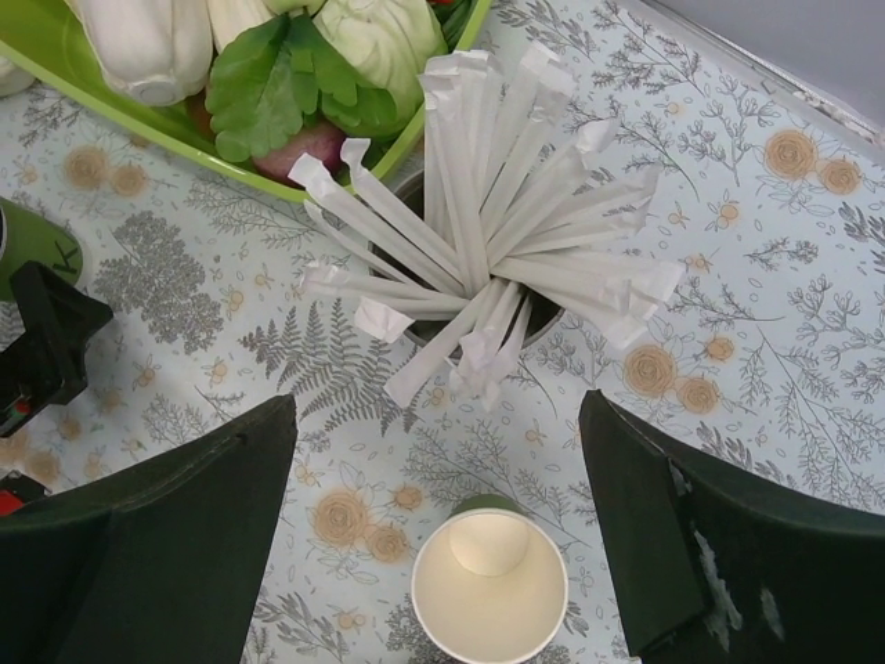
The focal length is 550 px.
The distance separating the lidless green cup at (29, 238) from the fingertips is 38cm.
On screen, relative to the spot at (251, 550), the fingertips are higher.
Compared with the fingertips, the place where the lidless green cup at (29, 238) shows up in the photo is higher.
